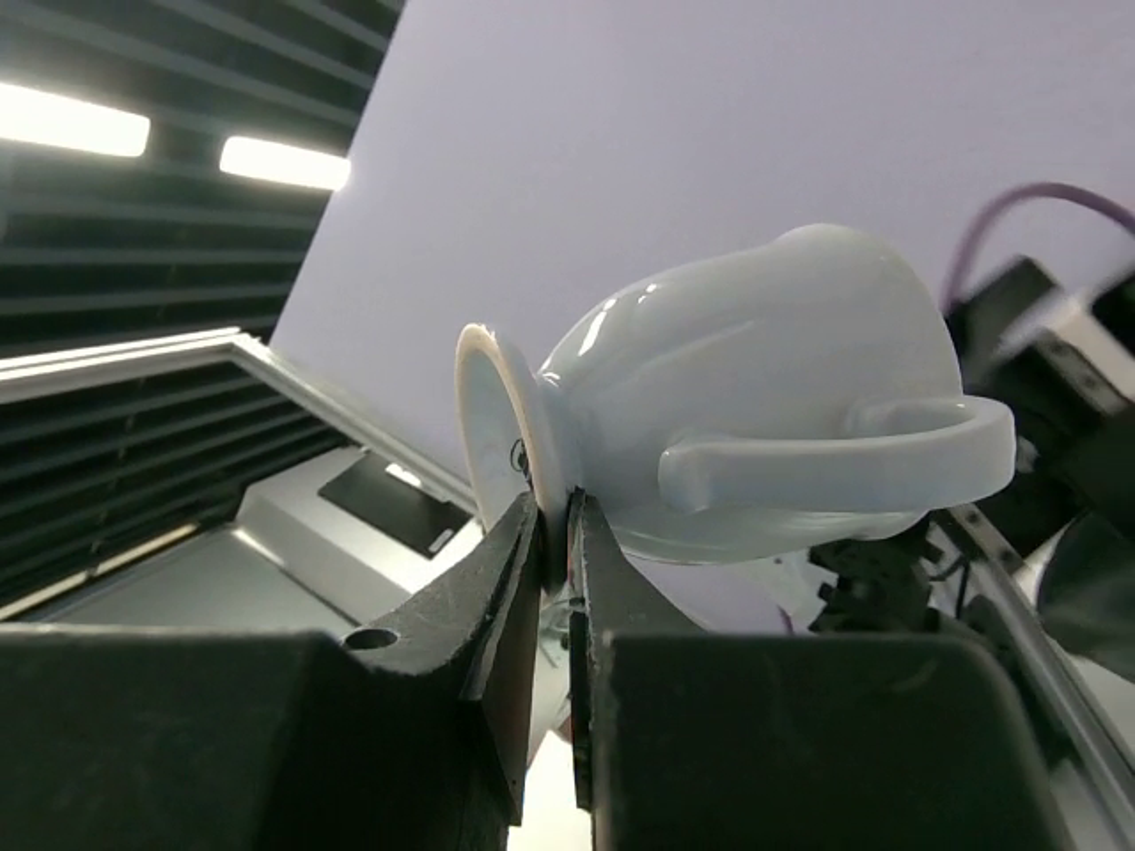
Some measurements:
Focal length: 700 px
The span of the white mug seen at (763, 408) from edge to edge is three inches.
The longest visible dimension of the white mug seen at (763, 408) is five inches.
